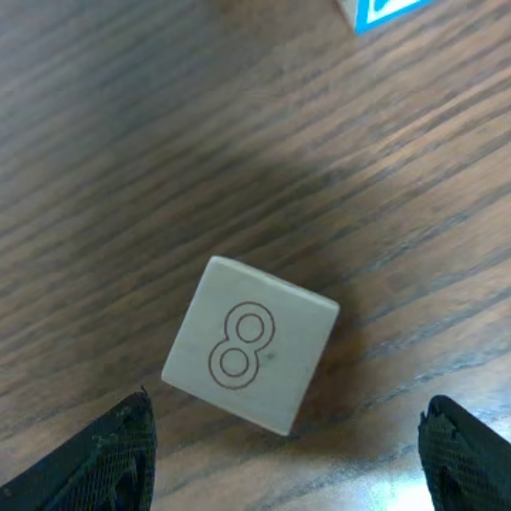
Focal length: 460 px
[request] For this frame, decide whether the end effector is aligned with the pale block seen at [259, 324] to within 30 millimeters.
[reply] Yes
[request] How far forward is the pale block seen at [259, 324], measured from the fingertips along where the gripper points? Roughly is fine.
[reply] Roughly 1 centimeter.
